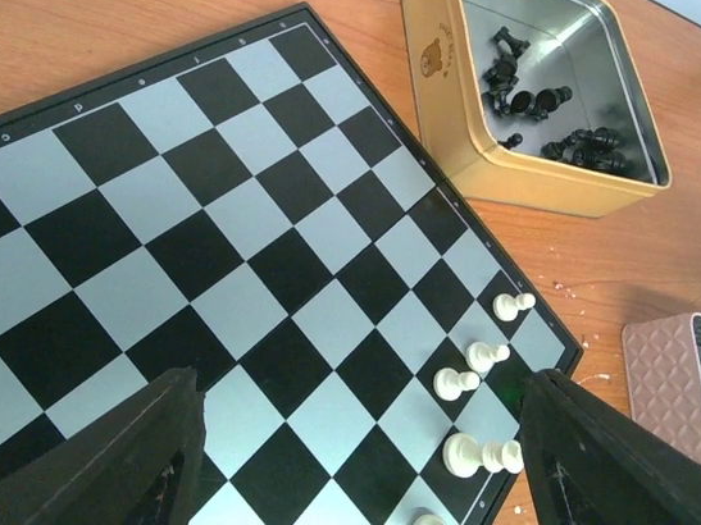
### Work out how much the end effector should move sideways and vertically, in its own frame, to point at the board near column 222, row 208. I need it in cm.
6.6 centimeters left, 2.2 centimeters down

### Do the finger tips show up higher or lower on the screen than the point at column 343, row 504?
higher

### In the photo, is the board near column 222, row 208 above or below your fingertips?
above

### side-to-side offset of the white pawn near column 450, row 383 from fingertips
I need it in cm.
4.5 centimeters right

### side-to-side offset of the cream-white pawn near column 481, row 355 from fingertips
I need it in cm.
6.3 centimeters right

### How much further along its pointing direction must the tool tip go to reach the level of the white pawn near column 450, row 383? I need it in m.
0.123 meters

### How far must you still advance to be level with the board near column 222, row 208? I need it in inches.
5.6 inches

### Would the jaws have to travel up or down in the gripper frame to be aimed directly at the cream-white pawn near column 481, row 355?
down

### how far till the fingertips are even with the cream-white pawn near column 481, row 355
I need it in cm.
14.0 centimeters

